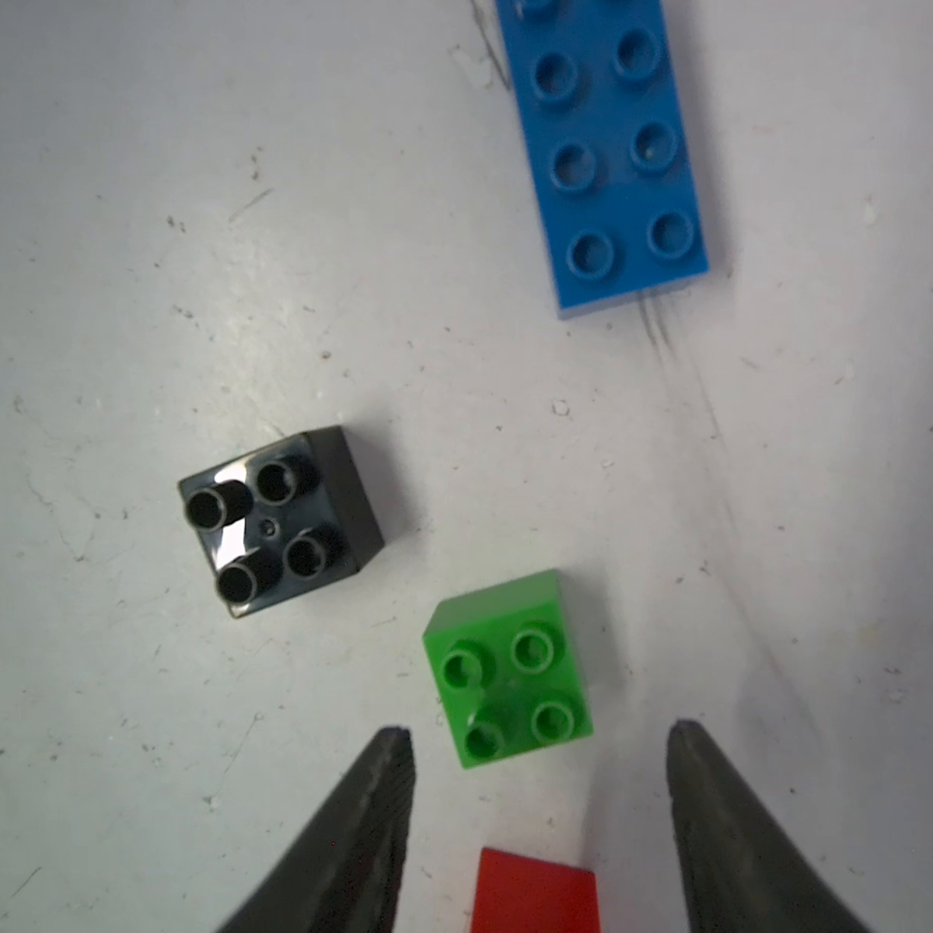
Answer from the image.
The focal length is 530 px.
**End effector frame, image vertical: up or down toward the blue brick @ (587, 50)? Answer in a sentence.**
To point right at the blue brick @ (587, 50), the image-frame shift for the gripper is up.

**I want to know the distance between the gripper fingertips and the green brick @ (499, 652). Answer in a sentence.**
From the fingertips, the distance to the green brick @ (499, 652) comes to 2.4 cm.

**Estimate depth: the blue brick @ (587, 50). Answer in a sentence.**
The blue brick @ (587, 50) is at a depth of 10.4 cm.

